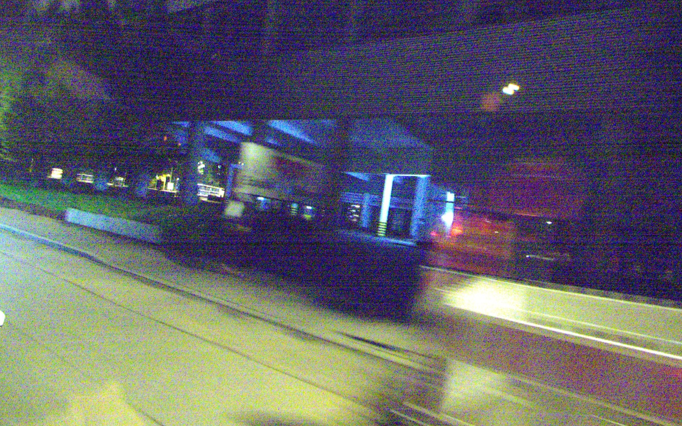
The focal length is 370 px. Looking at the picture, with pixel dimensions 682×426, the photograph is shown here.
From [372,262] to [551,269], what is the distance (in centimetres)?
1224

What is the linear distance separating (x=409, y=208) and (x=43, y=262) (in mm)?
38058

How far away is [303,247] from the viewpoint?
40.6ft

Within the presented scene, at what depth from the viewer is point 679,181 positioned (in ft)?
53.7

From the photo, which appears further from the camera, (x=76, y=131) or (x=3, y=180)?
(x=3, y=180)

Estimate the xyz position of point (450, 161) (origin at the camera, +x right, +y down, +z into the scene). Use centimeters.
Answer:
(672, -302, 2227)

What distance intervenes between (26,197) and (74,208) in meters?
4.79

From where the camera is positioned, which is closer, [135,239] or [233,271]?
[233,271]

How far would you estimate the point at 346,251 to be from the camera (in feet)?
43.7

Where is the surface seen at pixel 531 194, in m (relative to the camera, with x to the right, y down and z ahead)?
(2.17, -0.21, 4.11)

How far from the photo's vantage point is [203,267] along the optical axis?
27.8ft

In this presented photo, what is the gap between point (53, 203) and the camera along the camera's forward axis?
1639 centimetres

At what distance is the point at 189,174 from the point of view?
1901 centimetres

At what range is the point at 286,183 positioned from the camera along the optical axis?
1177 centimetres

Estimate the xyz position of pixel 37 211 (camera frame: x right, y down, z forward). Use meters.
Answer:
(-13.03, -0.07, 15.98)

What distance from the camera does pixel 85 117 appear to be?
1392 cm

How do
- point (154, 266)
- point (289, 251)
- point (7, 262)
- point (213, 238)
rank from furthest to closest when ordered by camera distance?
point (289, 251) → point (213, 238) → point (154, 266) → point (7, 262)

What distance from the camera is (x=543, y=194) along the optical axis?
4.04m

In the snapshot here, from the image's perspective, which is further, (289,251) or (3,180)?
(3,180)

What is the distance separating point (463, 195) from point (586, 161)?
12.0m

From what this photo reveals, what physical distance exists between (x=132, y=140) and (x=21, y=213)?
19.1ft

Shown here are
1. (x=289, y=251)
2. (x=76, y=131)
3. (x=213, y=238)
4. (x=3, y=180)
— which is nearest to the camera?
(x=213, y=238)

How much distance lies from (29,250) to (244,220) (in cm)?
490
